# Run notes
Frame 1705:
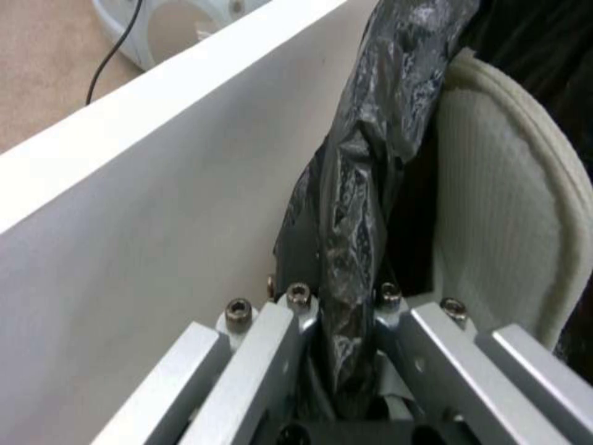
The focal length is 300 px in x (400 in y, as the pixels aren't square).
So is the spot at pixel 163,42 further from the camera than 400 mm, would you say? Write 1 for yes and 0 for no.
1
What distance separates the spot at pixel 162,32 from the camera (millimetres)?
649 mm
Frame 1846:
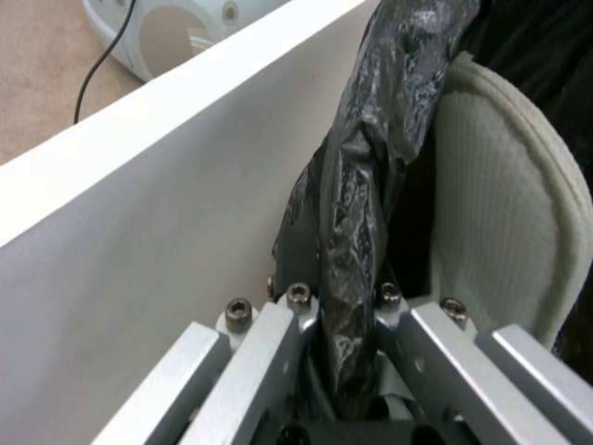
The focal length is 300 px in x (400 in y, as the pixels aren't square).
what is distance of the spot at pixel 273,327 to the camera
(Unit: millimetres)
83 mm
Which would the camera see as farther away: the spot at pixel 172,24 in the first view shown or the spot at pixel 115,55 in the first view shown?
The spot at pixel 115,55 in the first view shown
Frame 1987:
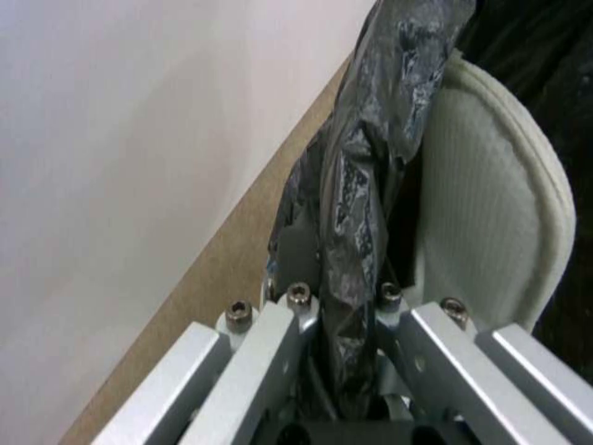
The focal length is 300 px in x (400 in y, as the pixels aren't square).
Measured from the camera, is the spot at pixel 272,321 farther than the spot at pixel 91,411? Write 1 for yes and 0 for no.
0
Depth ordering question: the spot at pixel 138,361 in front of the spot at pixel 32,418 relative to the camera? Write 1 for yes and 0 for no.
0
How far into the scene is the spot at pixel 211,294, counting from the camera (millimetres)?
505 mm
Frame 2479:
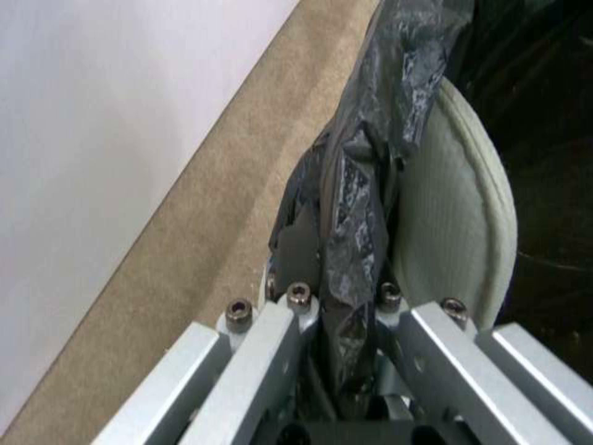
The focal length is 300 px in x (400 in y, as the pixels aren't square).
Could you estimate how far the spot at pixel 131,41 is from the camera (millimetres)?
318 mm
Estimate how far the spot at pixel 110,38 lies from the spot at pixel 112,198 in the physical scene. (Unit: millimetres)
167 mm
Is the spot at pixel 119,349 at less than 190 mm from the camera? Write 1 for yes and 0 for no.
0
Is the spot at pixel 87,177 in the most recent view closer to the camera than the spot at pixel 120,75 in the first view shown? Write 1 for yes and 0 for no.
1
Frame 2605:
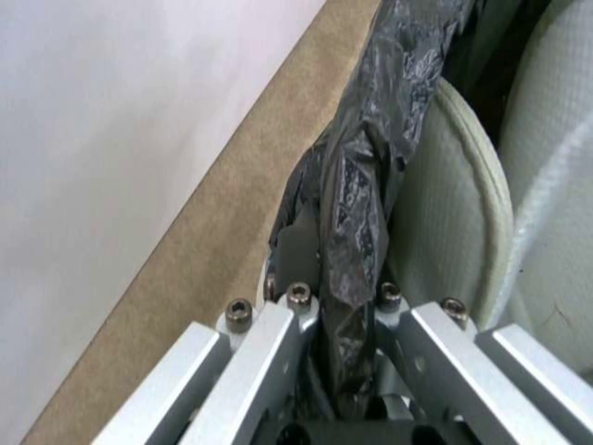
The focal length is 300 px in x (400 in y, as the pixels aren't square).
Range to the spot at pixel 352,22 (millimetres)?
948 mm
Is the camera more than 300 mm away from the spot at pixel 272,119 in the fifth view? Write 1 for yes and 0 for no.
1
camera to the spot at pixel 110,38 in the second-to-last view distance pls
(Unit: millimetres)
293 mm
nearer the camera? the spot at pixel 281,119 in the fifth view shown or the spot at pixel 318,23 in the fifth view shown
The spot at pixel 281,119 in the fifth view shown
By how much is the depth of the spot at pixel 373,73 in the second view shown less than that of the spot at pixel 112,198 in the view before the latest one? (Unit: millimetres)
295 mm
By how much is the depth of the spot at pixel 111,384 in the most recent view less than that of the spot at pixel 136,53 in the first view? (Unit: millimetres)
271 mm
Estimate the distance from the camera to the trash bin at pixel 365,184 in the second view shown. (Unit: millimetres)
98 mm
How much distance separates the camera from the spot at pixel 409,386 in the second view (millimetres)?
90 mm
